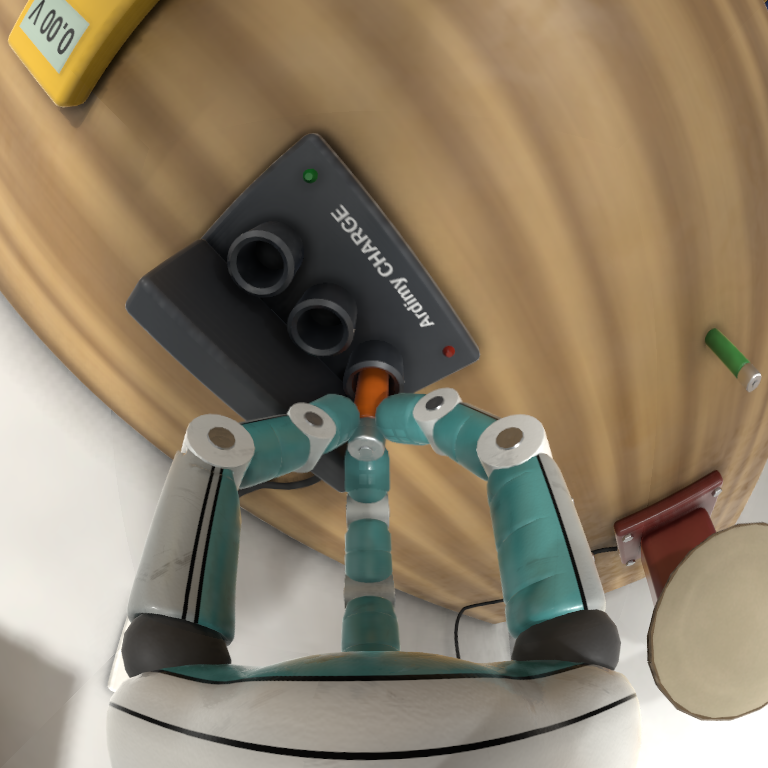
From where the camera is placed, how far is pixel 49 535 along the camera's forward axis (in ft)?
0.469

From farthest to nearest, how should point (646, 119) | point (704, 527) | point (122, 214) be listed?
point (704, 527) → point (122, 214) → point (646, 119)

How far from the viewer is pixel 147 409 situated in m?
0.222

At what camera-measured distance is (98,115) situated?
0.093 meters

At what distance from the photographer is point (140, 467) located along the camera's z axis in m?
0.234

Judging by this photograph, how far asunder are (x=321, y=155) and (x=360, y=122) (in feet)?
0.074

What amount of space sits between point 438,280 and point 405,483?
0.160m

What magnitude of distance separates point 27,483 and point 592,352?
37.8 centimetres

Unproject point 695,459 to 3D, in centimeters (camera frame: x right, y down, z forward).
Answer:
(30.1, 7.3, 23.5)

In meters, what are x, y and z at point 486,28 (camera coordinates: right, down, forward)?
(0.040, -0.137, 0.079)

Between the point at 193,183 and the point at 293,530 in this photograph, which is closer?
the point at 193,183

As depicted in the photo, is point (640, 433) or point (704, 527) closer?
point (640, 433)

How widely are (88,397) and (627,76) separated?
39.9 centimetres

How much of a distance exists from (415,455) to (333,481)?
0.295 ft

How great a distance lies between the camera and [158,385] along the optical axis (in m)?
0.206

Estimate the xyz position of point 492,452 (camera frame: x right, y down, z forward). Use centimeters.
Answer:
(2.6, 1.6, 7.9)

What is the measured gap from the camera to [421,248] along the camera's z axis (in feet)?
0.474

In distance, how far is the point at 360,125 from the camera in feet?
0.365

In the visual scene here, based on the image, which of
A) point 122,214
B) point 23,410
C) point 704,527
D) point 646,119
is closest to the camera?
point 646,119

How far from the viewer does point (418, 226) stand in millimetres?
138

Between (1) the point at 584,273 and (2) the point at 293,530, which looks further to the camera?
(2) the point at 293,530

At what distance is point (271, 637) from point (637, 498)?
380 millimetres

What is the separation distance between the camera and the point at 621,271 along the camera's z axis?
0.461 feet
